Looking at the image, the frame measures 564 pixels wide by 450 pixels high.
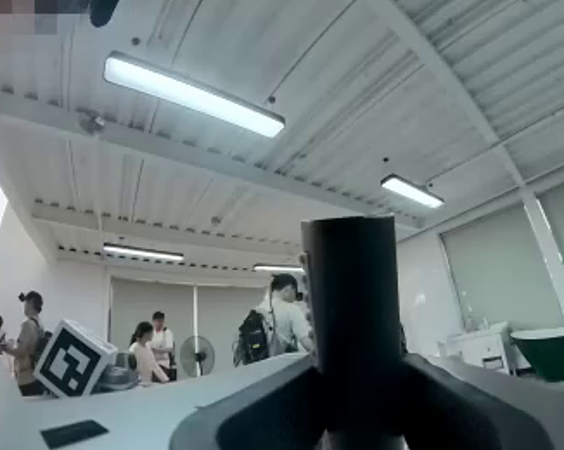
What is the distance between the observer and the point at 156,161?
2.342 metres

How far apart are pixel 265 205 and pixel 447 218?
2.983 metres

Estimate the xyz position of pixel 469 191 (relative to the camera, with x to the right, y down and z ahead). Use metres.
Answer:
(2.860, -0.556, 3.315)

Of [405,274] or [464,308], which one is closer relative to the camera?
[464,308]

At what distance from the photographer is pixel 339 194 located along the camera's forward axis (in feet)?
11.041

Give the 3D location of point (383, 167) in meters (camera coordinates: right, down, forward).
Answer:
(1.146, -0.689, 2.822)

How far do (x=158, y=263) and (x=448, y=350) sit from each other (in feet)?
18.759

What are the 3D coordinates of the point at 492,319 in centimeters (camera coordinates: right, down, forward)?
(314.7, 150.6, 300.2)

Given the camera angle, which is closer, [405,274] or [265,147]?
[265,147]

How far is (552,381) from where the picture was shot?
1.663 meters

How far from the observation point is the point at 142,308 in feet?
17.439

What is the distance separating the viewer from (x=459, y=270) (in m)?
3.672

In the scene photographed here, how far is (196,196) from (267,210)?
965 mm

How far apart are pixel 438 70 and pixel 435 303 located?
380.9 cm

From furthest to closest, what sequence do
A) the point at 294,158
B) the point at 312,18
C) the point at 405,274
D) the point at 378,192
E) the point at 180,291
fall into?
the point at 180,291
the point at 405,274
the point at 378,192
the point at 294,158
the point at 312,18

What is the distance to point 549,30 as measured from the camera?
3.302 feet

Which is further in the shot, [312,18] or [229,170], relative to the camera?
[229,170]

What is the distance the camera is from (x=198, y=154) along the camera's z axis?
2.475 meters

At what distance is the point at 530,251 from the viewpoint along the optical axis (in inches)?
105.59

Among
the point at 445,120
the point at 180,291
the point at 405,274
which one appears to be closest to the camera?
the point at 445,120

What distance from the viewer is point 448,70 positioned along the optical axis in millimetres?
1434

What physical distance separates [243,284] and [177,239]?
241.7cm

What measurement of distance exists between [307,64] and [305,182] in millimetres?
1538
